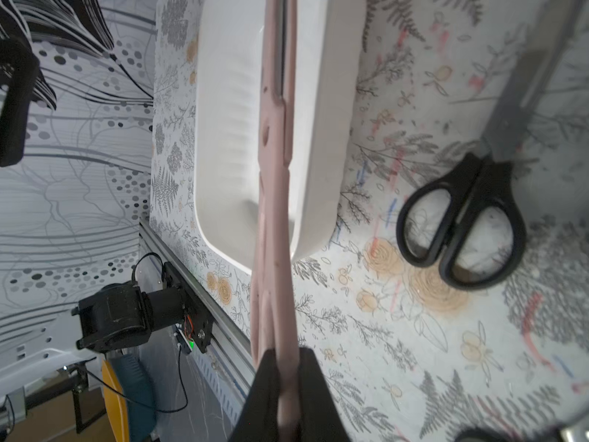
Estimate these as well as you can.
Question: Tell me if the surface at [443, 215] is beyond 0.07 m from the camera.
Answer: Yes

